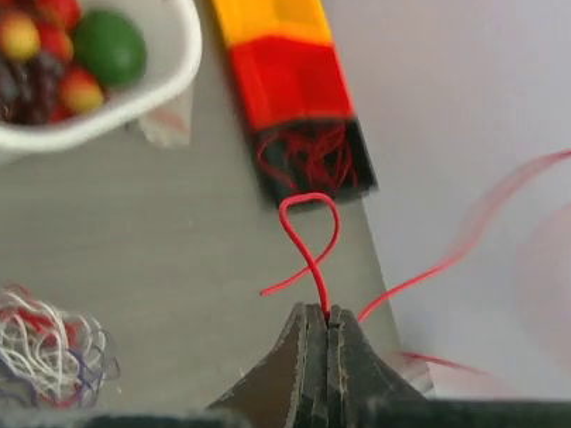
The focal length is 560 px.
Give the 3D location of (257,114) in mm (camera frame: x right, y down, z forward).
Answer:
(-36, -133, 762)

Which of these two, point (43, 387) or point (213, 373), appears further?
point (213, 373)

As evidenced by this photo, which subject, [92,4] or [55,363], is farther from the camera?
[92,4]

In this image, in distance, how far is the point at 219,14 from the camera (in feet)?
2.56

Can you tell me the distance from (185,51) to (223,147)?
21.3 centimetres

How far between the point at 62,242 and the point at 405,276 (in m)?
0.60

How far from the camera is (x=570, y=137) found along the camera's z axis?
0.77 meters

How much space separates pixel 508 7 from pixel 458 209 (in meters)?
0.32

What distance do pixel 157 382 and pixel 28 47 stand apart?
34.0 cm

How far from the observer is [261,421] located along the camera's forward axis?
71 mm

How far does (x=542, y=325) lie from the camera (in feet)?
2.68

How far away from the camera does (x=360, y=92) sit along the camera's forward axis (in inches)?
39.63

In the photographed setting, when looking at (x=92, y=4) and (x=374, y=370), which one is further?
(x=92, y=4)

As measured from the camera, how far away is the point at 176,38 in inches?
21.92

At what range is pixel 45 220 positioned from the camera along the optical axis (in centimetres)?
55.1

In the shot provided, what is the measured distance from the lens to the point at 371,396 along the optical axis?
0.269 ft

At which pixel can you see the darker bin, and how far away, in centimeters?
[308,159], 80.6 centimeters

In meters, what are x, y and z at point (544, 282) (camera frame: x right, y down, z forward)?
(0.397, 0.104, 0.809)
